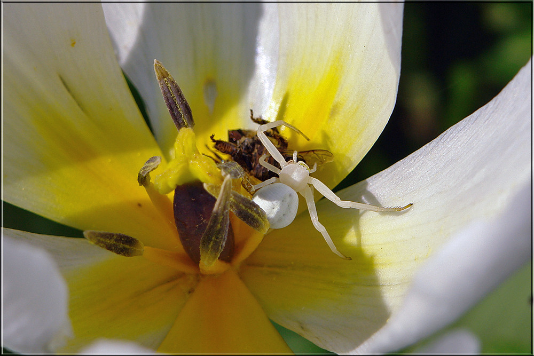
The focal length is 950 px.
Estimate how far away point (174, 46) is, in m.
0.119
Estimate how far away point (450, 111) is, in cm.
14.2
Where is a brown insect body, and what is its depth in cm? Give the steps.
Position in the image: (256, 149)
Opposite edges: (212, 140), (332, 160)
Size in pixels = sqrt((332 - 212)^2 + (160 - 140)^2) = 122 px
True size ≈ 1.4 cm
Distance from the camera = focal length * true size / size in pixels = 950 * 1.4 / 122 = 10.9 cm
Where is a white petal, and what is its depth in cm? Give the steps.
Position in the image: (400, 237)
Opposite edges: (274, 321), (531, 131)
Size in pixels = sqrt((531 - 274)^2 + (321 - 131)^2) = 320 px
True size ≈ 3.3 cm
Distance from the camera = focal length * true size / size in pixels = 950 * 3.3 / 320 = 9.8 cm
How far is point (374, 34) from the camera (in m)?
0.106
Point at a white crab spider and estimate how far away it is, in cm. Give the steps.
Position in the image: (295, 183)
Opposite edges: (259, 161), (349, 257)
Size in pixels = sqrt((349 - 259)^2 + (257 - 161)^2) = 132 px
True size ≈ 1.5 cm
Distance from the camera = focal length * true size / size in pixels = 950 * 1.5 / 132 = 10.8 cm
